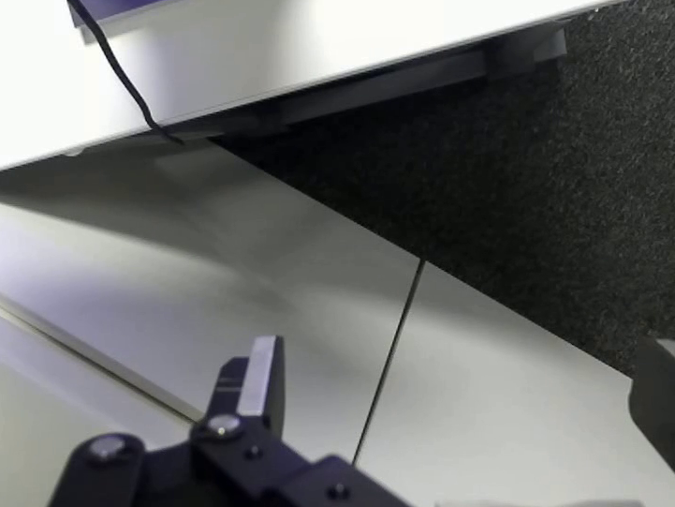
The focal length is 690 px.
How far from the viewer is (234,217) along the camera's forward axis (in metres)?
0.882

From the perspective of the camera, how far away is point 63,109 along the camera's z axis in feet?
1.723

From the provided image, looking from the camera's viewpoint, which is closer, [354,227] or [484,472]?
[484,472]

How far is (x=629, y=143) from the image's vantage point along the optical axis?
3.892ft

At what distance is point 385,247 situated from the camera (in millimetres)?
1122

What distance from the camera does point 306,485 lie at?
9.2 cm

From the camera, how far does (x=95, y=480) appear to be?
9.9 cm

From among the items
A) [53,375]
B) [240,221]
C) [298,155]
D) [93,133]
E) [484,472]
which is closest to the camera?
[53,375]

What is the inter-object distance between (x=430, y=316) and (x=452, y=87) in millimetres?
493

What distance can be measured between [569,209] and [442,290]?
0.333m

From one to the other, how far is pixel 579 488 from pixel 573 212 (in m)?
0.685

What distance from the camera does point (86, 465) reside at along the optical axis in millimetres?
102

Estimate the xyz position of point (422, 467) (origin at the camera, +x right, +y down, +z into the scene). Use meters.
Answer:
(0.067, 0.168, 0.531)

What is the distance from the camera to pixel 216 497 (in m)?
0.110

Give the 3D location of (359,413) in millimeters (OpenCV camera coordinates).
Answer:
(18, 132, 560)

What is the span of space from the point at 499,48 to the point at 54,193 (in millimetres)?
726

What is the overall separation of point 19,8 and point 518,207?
3.046ft

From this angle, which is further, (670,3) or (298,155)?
(298,155)

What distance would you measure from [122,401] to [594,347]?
1.057m

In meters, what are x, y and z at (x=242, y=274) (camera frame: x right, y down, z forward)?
(-0.099, 0.022, 0.715)

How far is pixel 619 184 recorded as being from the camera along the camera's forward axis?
1205 millimetres

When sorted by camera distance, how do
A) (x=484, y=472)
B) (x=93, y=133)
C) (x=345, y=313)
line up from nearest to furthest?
(x=93, y=133) → (x=484, y=472) → (x=345, y=313)

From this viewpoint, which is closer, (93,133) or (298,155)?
(93,133)
